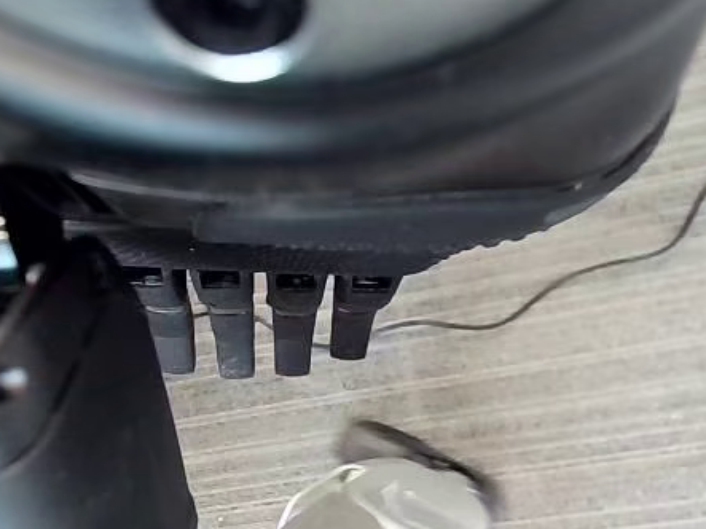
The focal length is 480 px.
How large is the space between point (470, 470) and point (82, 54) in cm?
58.7

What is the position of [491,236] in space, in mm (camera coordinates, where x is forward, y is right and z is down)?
(76, 21, -4)

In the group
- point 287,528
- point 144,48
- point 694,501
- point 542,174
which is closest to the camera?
point 144,48

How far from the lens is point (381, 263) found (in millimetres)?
99

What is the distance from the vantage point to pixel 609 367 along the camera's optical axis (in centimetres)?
56.6

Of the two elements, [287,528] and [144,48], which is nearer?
[144,48]

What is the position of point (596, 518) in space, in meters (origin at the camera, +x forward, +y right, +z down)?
(0.523, 0.260, 0.273)

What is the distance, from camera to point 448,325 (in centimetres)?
59.4

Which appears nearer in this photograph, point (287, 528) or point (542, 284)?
point (287, 528)

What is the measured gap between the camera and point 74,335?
0.05m

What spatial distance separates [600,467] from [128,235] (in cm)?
59.9

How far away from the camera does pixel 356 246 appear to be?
76 mm

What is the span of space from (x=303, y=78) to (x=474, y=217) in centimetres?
3.3

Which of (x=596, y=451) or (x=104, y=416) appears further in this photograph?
(x=596, y=451)

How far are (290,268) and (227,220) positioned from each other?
3.5cm

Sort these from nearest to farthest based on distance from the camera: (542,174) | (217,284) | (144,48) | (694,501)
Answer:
1. (144,48)
2. (542,174)
3. (217,284)
4. (694,501)

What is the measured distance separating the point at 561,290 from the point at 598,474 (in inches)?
8.11

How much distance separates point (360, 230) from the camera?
70 millimetres

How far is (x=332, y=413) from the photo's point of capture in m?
0.62

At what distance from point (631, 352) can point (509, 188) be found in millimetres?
589

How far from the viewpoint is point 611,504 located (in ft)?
1.73

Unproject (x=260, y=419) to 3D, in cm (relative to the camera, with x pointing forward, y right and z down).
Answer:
(63.4, -12.8, 21.4)

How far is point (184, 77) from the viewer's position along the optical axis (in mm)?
46
